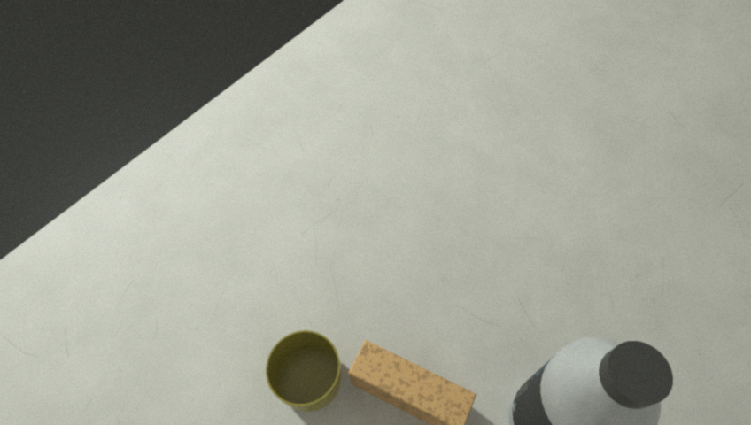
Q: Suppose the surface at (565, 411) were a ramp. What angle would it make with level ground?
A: approx. 61°
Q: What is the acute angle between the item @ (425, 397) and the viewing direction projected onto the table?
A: approx. 61°
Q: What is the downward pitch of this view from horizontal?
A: approx. 61°
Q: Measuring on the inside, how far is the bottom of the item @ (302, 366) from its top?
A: approx. 1.2 inches
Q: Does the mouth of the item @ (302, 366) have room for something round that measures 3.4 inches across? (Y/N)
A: N
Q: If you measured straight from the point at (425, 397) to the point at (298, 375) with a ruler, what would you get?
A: approx. 4.0 inches
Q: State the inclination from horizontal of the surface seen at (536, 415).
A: approx. 90°
